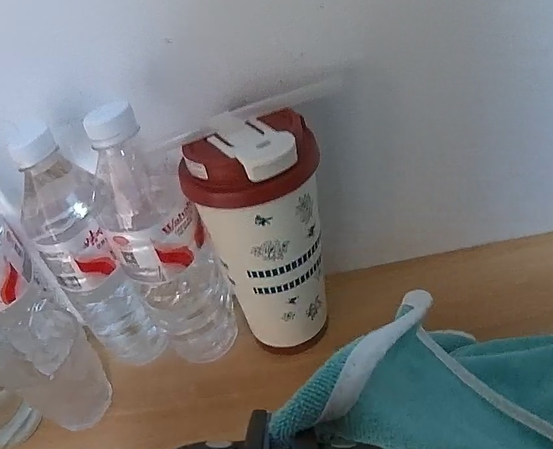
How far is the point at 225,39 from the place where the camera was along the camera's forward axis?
312 millimetres

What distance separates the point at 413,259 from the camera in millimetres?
448

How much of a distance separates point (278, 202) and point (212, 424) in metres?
0.189

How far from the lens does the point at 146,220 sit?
0.310 metres

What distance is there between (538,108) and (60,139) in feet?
1.253

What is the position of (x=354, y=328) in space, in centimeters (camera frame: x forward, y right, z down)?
(40.1, 6.7, 8.8)

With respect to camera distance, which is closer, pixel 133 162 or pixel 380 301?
pixel 133 162

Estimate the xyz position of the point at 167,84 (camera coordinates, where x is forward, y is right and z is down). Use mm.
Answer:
(328, -76, -101)

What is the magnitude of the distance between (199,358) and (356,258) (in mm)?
169

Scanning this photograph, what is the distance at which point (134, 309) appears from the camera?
0.376 m

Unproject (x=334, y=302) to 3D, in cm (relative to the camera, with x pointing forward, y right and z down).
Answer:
(42.7, 5.2, 6.9)

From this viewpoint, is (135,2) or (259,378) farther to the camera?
(259,378)

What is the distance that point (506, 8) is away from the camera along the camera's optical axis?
30.2 centimetres

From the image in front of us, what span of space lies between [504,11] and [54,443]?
509mm

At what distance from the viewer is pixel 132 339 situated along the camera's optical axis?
396mm

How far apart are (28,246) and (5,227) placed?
0.108 ft

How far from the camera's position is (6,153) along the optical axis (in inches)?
13.51

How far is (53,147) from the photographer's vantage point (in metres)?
0.307

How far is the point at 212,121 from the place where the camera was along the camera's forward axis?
32.4cm

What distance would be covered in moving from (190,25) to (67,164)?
0.420 ft
